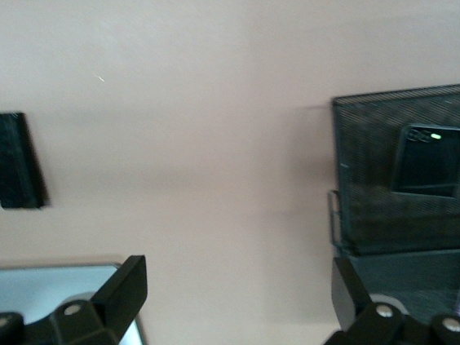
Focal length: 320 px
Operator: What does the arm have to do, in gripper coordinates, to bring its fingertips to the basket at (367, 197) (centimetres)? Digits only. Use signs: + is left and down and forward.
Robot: [-16.4, 4.2, 28.7]
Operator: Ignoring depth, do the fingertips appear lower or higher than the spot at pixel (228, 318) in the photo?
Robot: higher
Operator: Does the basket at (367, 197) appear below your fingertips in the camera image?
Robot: no
